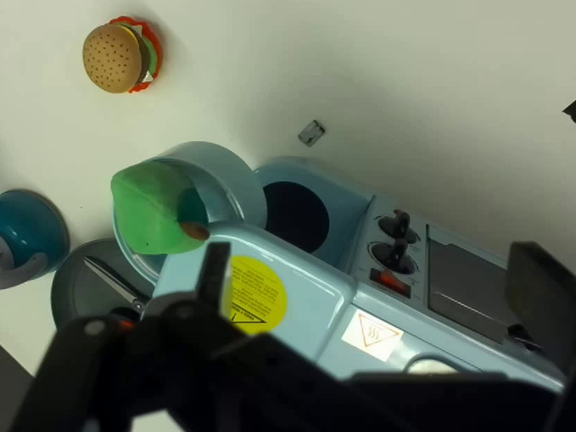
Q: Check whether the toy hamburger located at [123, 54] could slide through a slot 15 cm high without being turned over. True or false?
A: true
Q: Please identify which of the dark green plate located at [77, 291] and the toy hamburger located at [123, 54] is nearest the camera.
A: toy hamburger
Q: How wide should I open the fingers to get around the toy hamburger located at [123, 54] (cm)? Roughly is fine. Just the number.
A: 8
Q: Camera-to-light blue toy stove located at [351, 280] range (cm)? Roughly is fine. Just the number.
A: 36
